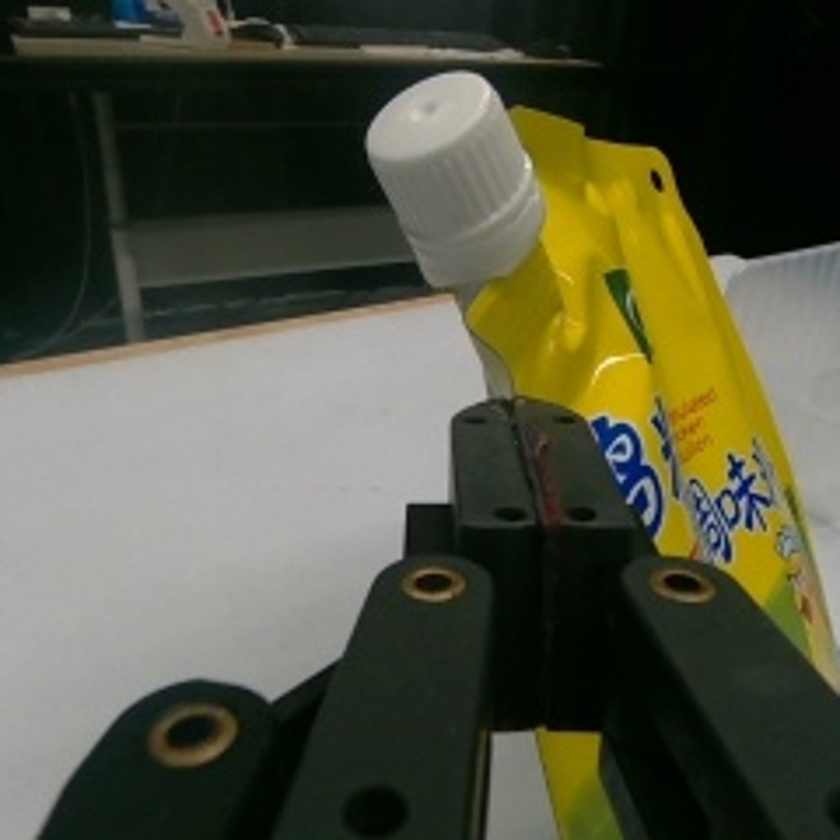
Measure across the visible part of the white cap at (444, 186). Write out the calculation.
Physical size ≈ 2.2 cm
Endpoints: (395, 210), (522, 149)
Size in pixels = √((522 − 395)² + (210 − 149)²) = 141 px
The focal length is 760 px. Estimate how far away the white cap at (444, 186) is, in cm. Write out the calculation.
Distance from the camera = focal length × physical size ÷ size in pixels = 760 × 2.2 ÷ 141 = 11.9 cm
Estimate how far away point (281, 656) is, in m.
0.26
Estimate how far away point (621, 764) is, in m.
0.07
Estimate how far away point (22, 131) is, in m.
1.45
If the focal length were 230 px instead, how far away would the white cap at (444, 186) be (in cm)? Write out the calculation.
Distance from the camera = focal length × physical size ÷ size in pixels = 230 × 2.2 ÷ 141 = 3.6 cm
